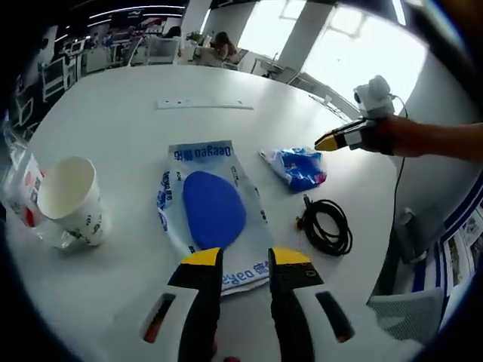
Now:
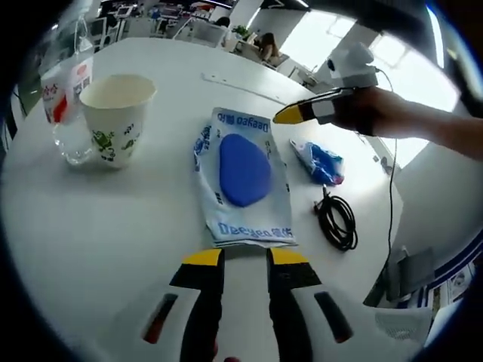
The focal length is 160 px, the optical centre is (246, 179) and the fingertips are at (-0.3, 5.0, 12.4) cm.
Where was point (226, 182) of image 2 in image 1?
[197, 232]
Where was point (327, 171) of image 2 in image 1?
[307, 174]
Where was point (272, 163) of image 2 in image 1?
[242, 191]
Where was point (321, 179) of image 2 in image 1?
[300, 186]
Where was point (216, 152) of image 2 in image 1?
[180, 200]
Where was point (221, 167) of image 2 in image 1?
[189, 217]
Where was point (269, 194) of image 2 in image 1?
[245, 229]
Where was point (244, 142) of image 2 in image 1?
[208, 178]
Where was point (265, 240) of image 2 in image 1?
[247, 282]
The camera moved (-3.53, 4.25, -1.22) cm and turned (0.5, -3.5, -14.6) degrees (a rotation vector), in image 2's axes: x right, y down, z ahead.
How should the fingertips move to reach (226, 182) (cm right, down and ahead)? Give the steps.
Match in image 1: (197, 232)
Lens distortion: too large to triangulate
Depth by eye ~ 17.7 cm
Right of the camera = (x - centre x) * depth / focal length = (226 - 246) * 17.7 / 160 = -2.2 cm
Down from the camera = (y - centre y) * depth / focal length = (182 - 179) * 17.7 / 160 = 0.3 cm
Offset = (right, down, depth) - fingertips = (-2.2, 0.3, 17.7) - (-0.3, 5.0, 12.4) = (-1.9, -4.7, 5.3) cm
Would the fingertips close on that exact spot? no
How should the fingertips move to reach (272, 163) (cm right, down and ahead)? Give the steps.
Match in image 1: (242, 191)
Lens distortion: small
With the camera's turn undone = (242, 191) rotated by (-0.5, 3.5, 14.6) degrees = (249, 192)
Disparity in y = 192 - 163 = 29 px
Pixels from centre = 192 - 179 = 13 px
Depth = (focal length * move down - pixels from centre * move ahead) / disparity = (160 * 4.25 - 13 * (-1.22)) / 29 = (680 - (-15.86)) / 29 = 695.86 / 29 = 24.0 cm
Right of the camera = (x - centre x) * depth / focal length = (272 - 246) * 24.0 / 160 = 3.9 cm
Down from the camera = (y - centre y) * depth / focal length = (163 - 179) * 24.0 / 160 = -2.4 cm
Offset = (right, down, depth) - fingertips = (3.9, -2.4, 24.0) - (-0.3, 5.0, 12.4) = (4.2, -7.4, 11.6) cm
Would the fingertips close on that exact spot? no
